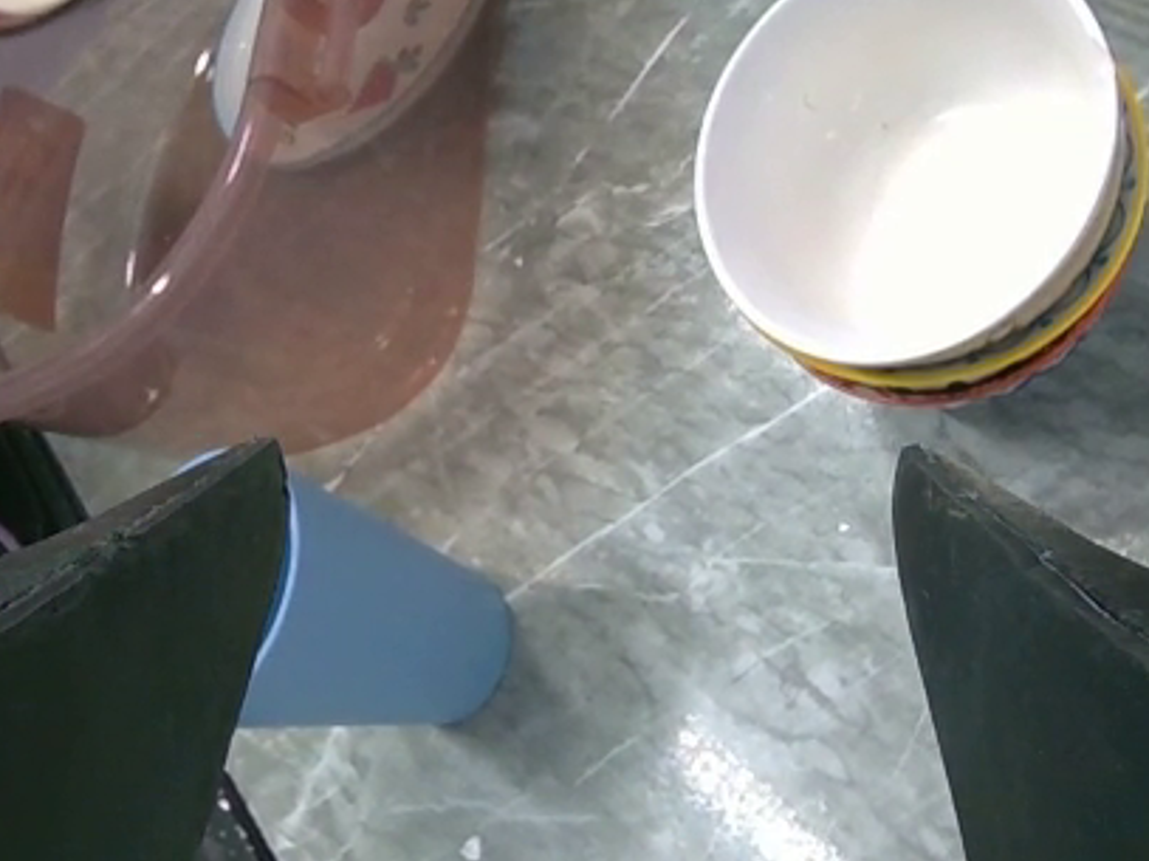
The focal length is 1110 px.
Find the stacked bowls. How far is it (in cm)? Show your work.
Position in the image: (927, 159)
Edges: (698, 148), (1125, 148)
Span in the image = 1125 - 698 = 427 px
Real span ≈ 11.7 cm
Distance = focal length * real span / span in the image = 1110 * 11.7 / 427 = 30.4 cm
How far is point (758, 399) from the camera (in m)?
0.416
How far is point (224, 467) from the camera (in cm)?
13.0
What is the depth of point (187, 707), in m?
0.116
